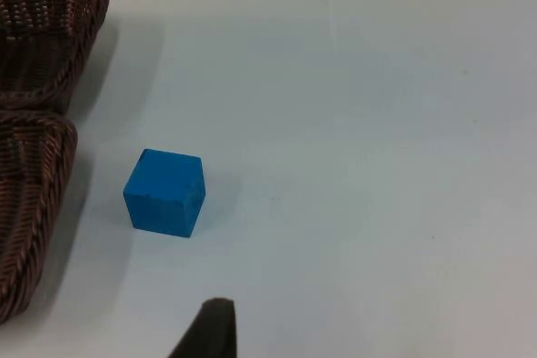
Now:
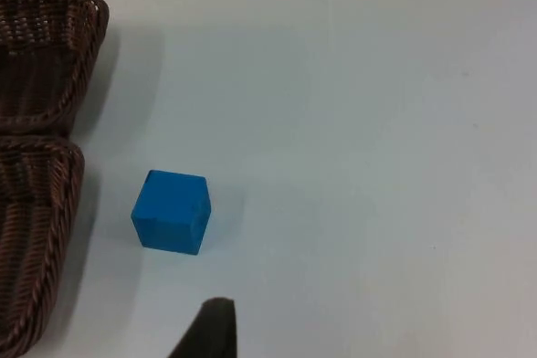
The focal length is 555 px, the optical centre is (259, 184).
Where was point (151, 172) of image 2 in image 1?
[145, 151]
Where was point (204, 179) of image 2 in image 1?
[199, 159]
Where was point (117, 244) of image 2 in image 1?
[107, 224]
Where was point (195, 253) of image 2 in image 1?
[188, 236]
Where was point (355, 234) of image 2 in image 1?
[351, 221]
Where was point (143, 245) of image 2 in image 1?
[135, 226]
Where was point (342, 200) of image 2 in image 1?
[338, 188]
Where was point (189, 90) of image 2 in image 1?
[187, 79]
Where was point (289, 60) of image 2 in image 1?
[288, 54]
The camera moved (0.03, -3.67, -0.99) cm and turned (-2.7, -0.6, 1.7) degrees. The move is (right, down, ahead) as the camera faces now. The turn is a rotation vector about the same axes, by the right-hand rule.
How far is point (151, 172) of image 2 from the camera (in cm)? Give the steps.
In image 1: (145, 151)
Lens distortion: small
With the camera's turn undone = (145, 151) rotated by (2.7, 0.6, -1.7) degrees = (149, 128)
Parallax in y = 128 − 172 = -44 px
Pixels from centre = 128 − 184 = -56 px
Depth = (focal length × move down − pixels from centre × move ahead) ÷ parallax = (555 × (-3.67) − (-56) × (-0.99)) ÷ (-44) = (-2036.85 − 55.44) ÷ (-44) = -2092.29 ÷ (-44) = 47.6 cm
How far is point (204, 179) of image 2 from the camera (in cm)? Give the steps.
In image 1: (199, 159)
Lens distortion: small
With the camera's turn undone = (199, 159) rotated by (2.7, 0.6, -1.7) degrees = (204, 134)
Parallax in y = 134 − 179 = -45 px
Pixels from centre = 134 − 184 = -50 px
Depth = (focal length × move down − pixels from centre × move ahead) ÷ parallax = (555 × (-3.67) − (-50) × (-0.99)) ÷ (-45) = (-2036.85 − 49.5) ÷ (-45) = -2086.35 ÷ (-45) = 46.4 cm
